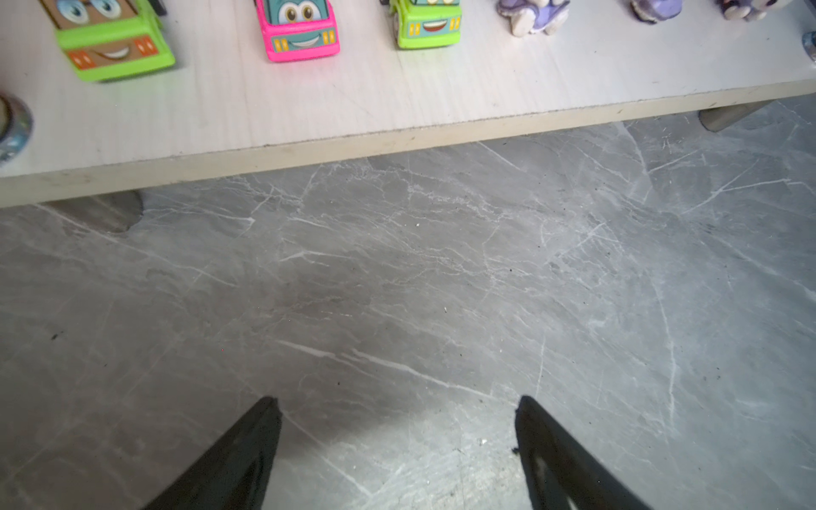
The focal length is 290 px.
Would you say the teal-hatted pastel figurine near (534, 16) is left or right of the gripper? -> right
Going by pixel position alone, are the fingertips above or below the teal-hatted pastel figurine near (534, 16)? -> below
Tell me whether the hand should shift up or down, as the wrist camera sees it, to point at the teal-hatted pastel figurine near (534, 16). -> up
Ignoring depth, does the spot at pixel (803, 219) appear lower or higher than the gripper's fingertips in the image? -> higher
